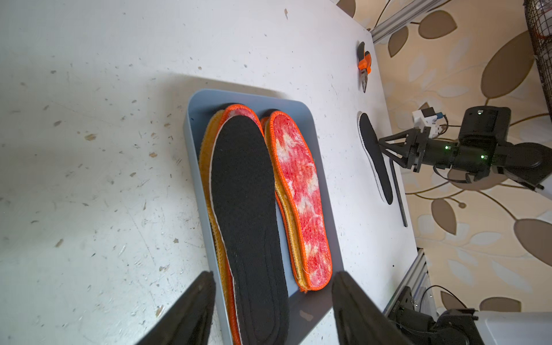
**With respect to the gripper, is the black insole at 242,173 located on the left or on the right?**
left

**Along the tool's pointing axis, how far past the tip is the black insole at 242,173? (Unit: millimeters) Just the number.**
116

